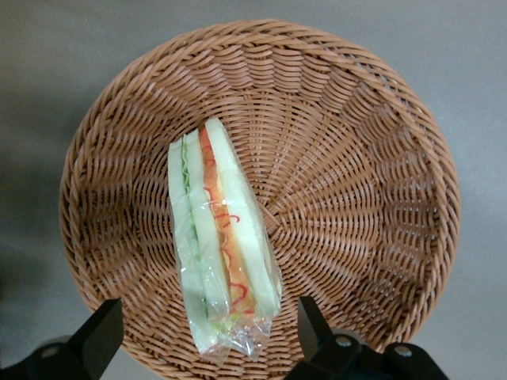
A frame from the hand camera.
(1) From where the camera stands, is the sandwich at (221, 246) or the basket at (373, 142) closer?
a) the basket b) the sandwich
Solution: b) the sandwich
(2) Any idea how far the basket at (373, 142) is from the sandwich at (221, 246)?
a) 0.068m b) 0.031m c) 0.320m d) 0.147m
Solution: d) 0.147m
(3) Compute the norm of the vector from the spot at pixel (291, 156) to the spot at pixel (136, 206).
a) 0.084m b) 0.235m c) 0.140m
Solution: c) 0.140m
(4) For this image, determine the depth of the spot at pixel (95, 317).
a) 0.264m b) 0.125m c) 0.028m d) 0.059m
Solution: b) 0.125m
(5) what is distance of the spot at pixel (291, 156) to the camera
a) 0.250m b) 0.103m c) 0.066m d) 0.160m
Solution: a) 0.250m
